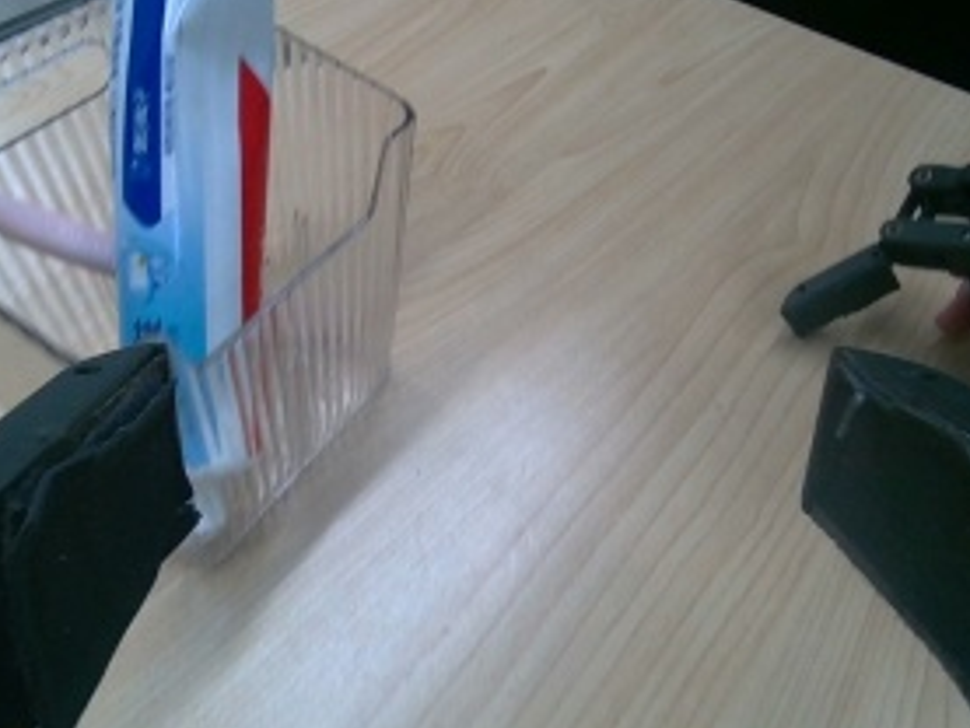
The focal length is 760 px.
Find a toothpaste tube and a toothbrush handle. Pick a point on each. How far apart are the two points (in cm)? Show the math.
Toothpaste tube: pixel (194, 19), depth ≈ 18.5 cm
Toothbrush handle: pixel (33, 225), depth ≈ 20.1 cm
Gap in the image plane ≈ 6.7 cm
Depth gap = 20.1 − 18.5 = 1.6 cm
Total distance = √(gap in the image plane² + depth gap²) = √(6.7² + 1.6²) = 6.9 cm
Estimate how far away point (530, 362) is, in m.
0.28
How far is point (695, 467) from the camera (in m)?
0.26
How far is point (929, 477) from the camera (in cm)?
7.8
